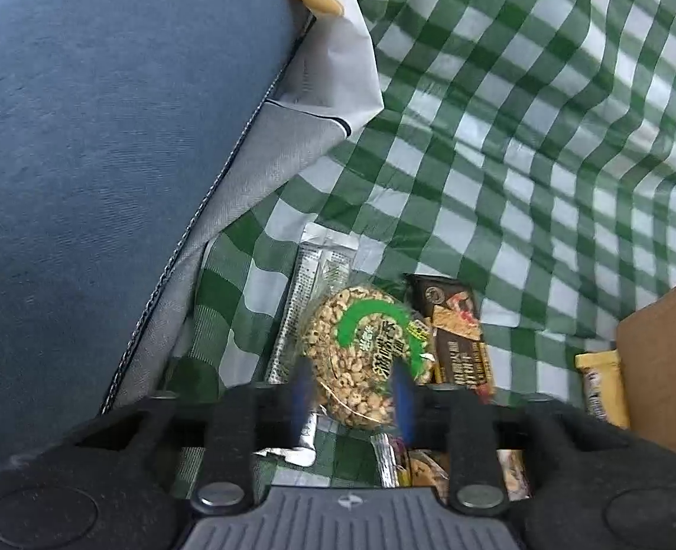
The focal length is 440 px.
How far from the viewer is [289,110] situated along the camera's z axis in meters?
0.333

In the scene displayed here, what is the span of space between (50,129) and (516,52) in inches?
16.75

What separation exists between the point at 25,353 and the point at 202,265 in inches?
5.88

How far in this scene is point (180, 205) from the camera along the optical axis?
0.730 feet

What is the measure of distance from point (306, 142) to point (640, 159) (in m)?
0.409

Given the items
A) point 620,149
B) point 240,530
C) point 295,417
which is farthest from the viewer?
point 620,149

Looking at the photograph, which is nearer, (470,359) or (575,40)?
(470,359)

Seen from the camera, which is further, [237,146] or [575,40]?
[575,40]

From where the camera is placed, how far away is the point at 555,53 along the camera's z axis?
36.7 centimetres

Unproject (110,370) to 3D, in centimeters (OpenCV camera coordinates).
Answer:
(-10.5, 4.5, 18.1)

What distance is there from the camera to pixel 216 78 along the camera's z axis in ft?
0.704

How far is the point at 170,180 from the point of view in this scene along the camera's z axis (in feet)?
0.640

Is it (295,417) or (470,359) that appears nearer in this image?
(295,417)

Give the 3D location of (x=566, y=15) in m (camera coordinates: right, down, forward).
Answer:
(0.222, -0.253, 0.331)

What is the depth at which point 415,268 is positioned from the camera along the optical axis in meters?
0.328

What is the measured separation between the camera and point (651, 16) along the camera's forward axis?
1.103 ft

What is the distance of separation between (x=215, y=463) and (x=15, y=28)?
168mm

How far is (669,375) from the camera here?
0.275 meters

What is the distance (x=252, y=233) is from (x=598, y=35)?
15.57 inches

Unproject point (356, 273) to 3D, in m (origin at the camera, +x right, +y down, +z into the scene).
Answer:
(0.013, -0.001, 0.310)

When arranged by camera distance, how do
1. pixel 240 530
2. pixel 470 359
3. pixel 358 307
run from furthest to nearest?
pixel 470 359
pixel 358 307
pixel 240 530

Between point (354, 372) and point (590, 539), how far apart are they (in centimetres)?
19.4

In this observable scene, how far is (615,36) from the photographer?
356mm
